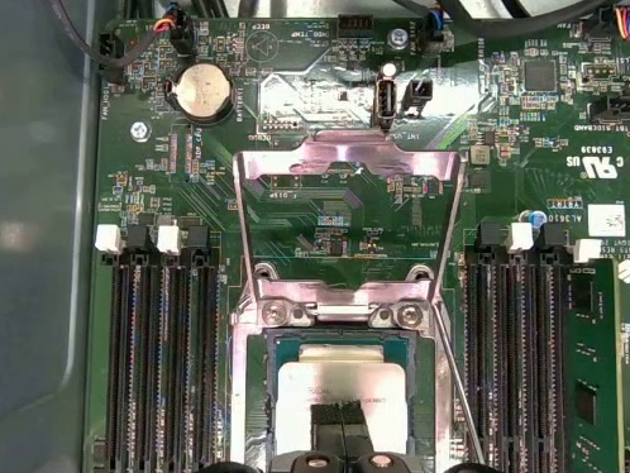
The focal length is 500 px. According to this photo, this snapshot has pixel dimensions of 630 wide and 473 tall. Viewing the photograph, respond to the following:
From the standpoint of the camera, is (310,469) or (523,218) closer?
(310,469)

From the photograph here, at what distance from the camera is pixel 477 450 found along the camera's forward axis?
0.569 feet

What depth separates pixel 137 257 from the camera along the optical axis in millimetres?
167

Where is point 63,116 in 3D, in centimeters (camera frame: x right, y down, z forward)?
(-8.4, -4.0, 16.4)

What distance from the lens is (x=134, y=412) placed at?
0.176 meters

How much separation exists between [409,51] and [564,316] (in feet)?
0.356

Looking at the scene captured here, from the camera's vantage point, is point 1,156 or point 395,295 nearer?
point 1,156

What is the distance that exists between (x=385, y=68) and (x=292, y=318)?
0.300 feet

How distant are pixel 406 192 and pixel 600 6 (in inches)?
3.70

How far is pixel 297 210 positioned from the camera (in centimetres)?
18.1

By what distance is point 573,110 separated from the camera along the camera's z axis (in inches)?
7.13

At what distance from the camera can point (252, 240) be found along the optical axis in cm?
18.0

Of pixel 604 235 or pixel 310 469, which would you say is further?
pixel 604 235

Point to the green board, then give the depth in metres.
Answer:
(540, 162), 0.180 metres

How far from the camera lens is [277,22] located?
7.28 inches

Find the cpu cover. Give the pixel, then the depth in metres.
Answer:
(344, 153), 0.177 metres

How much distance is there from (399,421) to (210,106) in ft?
0.413

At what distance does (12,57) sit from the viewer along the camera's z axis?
0.446 ft

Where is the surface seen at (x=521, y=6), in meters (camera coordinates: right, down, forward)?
(0.078, -0.087, 0.186)
